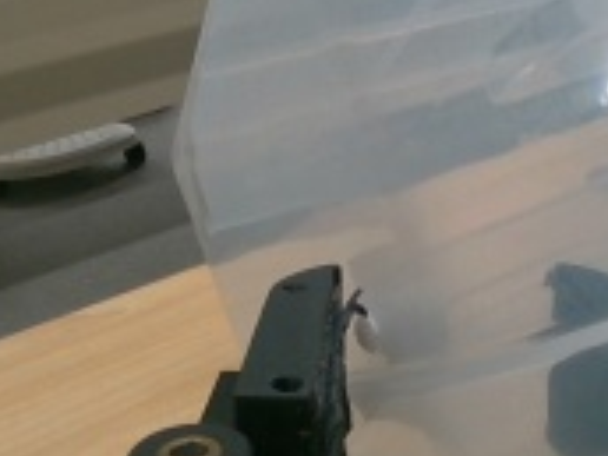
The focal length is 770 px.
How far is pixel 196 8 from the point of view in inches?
56.25

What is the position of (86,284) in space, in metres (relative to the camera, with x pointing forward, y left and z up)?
(1.587, 0.434, -0.117)

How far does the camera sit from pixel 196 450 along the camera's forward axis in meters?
0.074

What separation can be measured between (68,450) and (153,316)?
102 mm

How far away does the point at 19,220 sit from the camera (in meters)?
1.841

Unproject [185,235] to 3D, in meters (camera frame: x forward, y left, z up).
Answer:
(1.697, 0.252, -0.019)

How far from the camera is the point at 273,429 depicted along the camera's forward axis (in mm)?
77

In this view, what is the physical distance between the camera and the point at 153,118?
222.5cm

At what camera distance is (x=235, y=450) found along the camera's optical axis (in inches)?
2.85

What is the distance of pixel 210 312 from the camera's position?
0.452 meters

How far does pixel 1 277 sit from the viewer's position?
1.641m

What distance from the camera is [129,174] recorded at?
6.464ft

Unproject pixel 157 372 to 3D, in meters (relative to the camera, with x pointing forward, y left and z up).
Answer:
(0.414, 0.077, -0.078)
